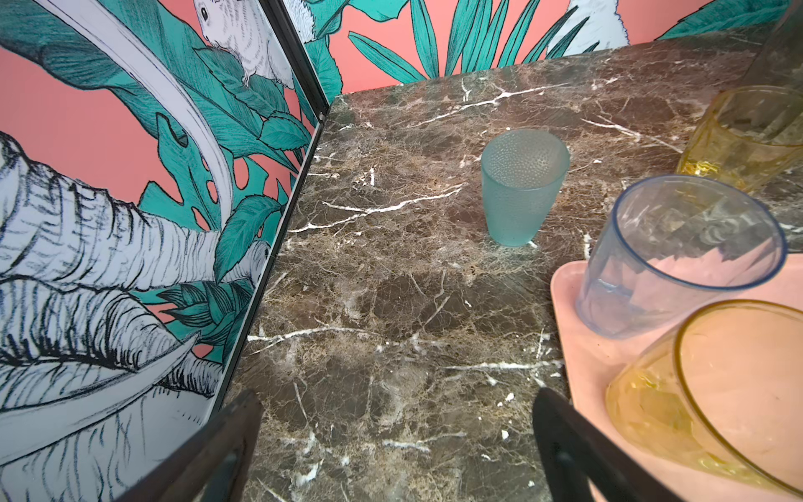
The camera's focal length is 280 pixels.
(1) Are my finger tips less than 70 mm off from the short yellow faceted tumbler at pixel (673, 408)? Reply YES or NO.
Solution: NO.
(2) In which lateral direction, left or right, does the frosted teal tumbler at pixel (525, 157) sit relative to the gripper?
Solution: Right for the frosted teal tumbler at pixel (525, 157).
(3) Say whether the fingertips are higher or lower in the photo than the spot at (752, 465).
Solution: In the photo, the fingertips appear higher than the spot at (752, 465).
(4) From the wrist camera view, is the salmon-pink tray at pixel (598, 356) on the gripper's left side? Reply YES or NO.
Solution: NO.
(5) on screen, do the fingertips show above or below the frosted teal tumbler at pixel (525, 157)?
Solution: In the image, the fingertips are below the frosted teal tumbler at pixel (525, 157).
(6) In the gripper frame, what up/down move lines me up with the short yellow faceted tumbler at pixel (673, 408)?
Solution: Move 5.5 cm down.
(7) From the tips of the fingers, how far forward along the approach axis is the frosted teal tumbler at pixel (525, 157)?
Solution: Something like 21.9 cm.
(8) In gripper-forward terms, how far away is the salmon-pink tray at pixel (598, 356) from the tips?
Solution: It's 13.4 cm.
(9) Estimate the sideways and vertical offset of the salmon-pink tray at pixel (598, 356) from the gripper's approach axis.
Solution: Move the gripper 20.1 cm right and 12.7 cm down.
